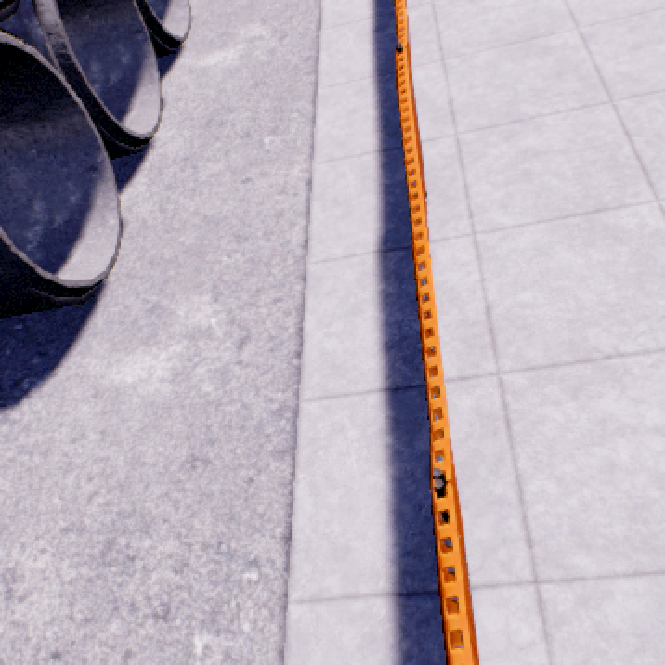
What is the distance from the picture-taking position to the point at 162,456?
3.98 m

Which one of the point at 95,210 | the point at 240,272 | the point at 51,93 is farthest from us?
the point at 95,210

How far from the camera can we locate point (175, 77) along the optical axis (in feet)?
25.0

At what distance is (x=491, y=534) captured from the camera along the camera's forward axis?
114 inches

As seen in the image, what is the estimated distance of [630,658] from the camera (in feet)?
7.84

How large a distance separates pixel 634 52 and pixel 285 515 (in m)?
4.84

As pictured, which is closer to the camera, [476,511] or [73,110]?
[476,511]

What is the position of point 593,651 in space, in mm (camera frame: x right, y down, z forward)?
(1162, 1422, 2448)

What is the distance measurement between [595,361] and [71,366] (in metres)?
3.84

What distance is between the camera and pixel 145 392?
4.39 m

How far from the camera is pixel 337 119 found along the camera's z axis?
5785 mm

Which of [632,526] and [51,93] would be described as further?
[51,93]

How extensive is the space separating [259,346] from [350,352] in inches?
31.3

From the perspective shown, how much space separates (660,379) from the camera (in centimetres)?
320

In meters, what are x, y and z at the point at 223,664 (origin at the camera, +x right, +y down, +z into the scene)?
(-0.57, 1.75, 2.99)

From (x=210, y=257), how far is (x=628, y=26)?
426 cm

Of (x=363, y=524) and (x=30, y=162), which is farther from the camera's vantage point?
(x=30, y=162)

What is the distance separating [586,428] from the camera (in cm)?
314

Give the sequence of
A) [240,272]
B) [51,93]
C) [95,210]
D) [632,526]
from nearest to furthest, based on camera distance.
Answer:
[632,526] → [240,272] → [51,93] → [95,210]

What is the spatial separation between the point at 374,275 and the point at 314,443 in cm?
139

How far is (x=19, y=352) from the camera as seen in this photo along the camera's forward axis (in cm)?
507

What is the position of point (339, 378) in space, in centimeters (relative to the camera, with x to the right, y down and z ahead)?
(5, 31, 382)

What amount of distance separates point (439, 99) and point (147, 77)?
3.50 m
